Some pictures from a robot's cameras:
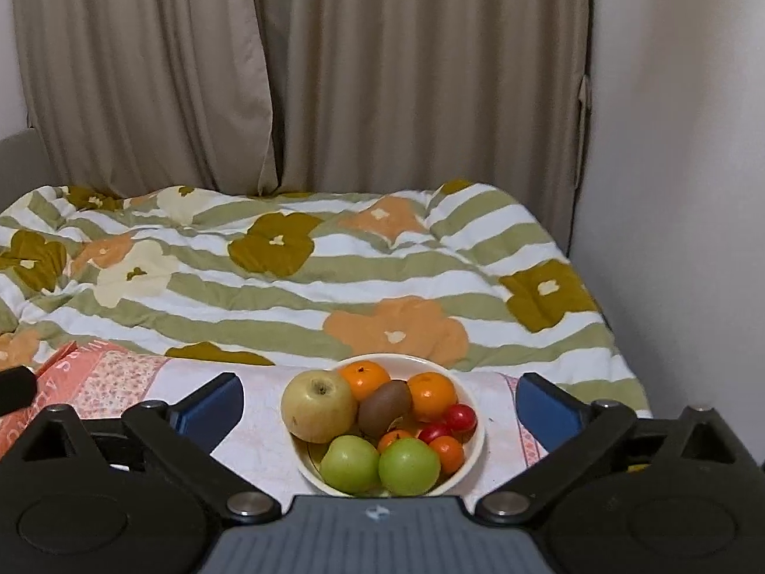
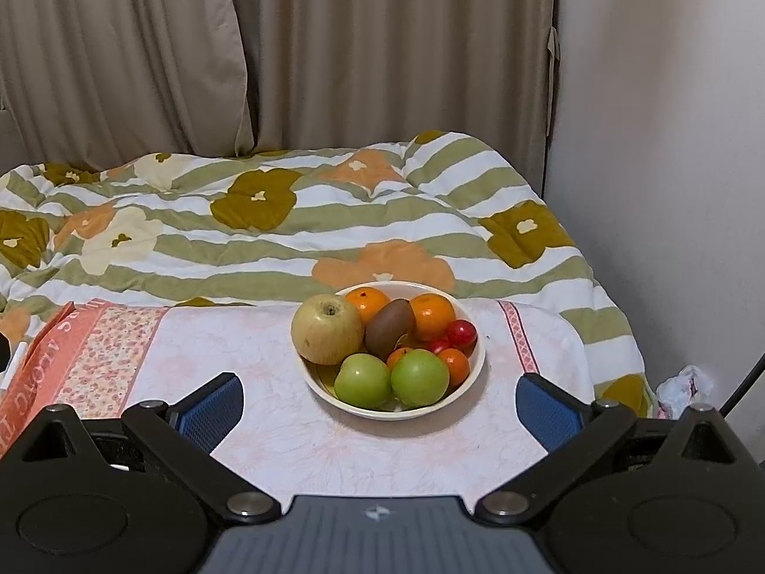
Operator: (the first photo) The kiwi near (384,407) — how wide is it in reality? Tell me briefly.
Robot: Around 1.4 inches, I'd say.
